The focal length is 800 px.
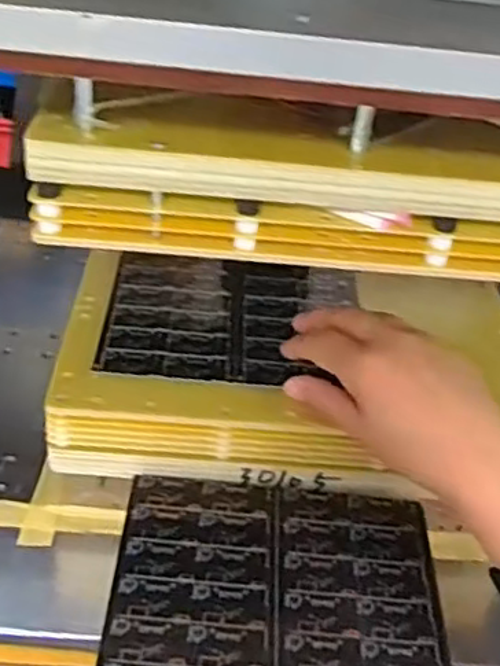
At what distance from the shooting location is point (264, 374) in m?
0.470

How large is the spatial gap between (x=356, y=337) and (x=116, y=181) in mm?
150

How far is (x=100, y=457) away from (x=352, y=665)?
18.0cm

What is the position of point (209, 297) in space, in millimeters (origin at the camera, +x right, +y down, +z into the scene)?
(-27, -23, 530)

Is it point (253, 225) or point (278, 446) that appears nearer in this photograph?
point (253, 225)

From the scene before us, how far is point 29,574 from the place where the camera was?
45.3 centimetres

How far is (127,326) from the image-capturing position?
0.494 m

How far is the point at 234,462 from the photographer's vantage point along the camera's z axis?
18.10 inches

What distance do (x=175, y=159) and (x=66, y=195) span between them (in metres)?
0.054

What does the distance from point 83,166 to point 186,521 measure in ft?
0.641

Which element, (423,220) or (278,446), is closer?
(423,220)

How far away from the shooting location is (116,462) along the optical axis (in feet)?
1.504

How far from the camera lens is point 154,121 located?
14.70 inches

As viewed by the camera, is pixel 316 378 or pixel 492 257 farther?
pixel 316 378

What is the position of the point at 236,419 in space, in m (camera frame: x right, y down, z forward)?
(-0.007, 0.049, 0.450)

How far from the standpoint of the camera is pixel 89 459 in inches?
18.12

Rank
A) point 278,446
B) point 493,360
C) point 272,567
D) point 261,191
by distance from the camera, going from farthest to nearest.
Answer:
point 493,360 > point 278,446 > point 272,567 > point 261,191

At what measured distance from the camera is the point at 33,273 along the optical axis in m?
0.923

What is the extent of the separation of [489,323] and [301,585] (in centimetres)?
23.4

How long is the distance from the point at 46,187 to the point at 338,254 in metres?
0.140

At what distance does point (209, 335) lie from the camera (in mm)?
495

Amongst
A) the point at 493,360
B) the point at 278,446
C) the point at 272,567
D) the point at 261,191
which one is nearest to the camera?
the point at 261,191

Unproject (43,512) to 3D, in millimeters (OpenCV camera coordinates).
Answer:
(-125, 109, 481)
